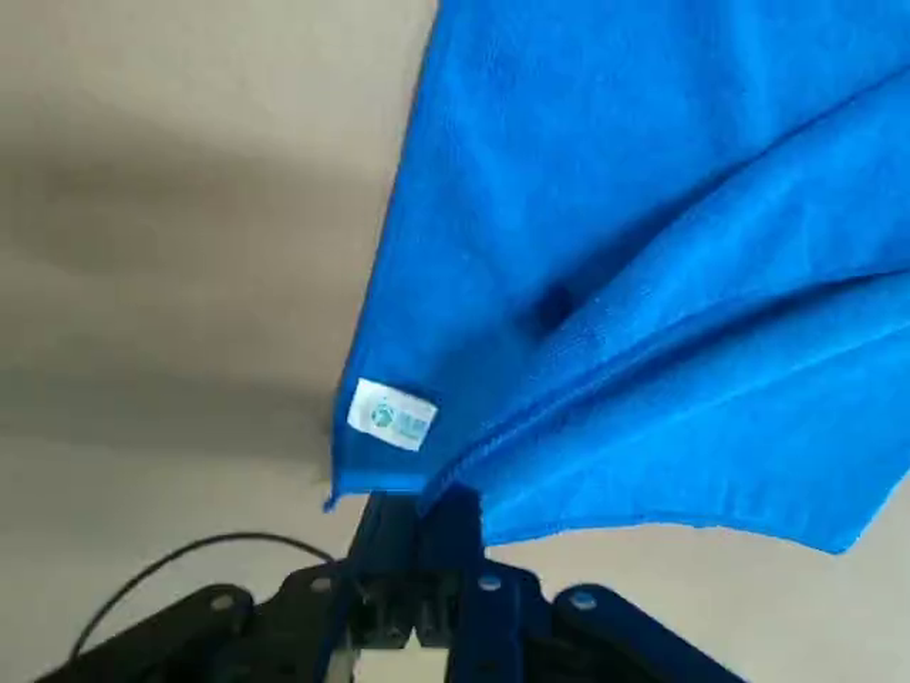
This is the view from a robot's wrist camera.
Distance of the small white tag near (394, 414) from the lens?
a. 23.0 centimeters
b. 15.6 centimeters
a
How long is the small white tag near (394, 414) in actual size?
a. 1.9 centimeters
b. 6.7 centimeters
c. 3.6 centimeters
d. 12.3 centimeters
c
